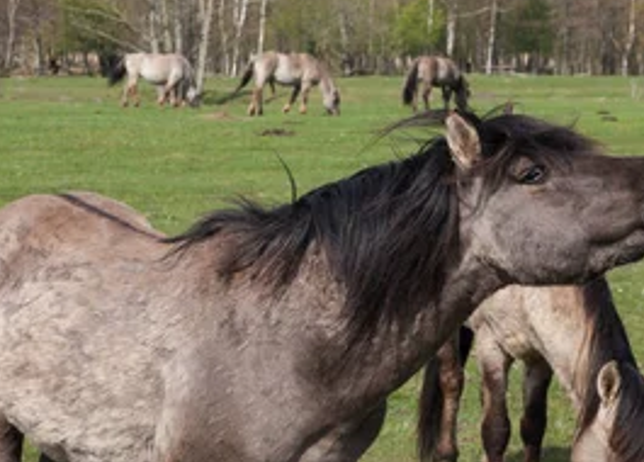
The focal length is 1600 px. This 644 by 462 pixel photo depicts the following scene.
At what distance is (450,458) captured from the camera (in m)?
11.9

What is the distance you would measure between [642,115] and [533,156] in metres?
40.3

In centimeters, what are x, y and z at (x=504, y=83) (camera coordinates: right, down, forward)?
(807, -650, 7076)

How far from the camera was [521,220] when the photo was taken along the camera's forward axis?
216 inches

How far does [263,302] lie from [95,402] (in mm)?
793

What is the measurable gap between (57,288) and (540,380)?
5502 millimetres

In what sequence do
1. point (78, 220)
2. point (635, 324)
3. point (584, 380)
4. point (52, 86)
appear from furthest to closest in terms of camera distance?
point (52, 86) → point (635, 324) → point (584, 380) → point (78, 220)

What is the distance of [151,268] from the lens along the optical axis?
20.3ft

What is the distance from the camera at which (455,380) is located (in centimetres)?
1199

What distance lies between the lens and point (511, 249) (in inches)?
217

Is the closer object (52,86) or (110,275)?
(110,275)

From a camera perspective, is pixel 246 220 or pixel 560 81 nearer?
pixel 246 220

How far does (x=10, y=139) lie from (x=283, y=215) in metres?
30.9

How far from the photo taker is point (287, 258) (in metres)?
5.77

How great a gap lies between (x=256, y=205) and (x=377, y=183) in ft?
2.40

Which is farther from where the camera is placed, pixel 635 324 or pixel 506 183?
pixel 635 324

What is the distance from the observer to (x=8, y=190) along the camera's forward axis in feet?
89.3

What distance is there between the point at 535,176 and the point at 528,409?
584 centimetres

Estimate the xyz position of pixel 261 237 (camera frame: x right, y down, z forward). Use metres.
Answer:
(-0.22, 0.02, 5.90)

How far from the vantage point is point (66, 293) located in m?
6.29

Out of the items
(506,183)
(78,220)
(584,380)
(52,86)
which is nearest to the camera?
(506,183)

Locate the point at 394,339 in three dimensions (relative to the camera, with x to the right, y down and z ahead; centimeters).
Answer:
(26, 38, 561)

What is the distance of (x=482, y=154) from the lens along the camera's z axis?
5.54 metres
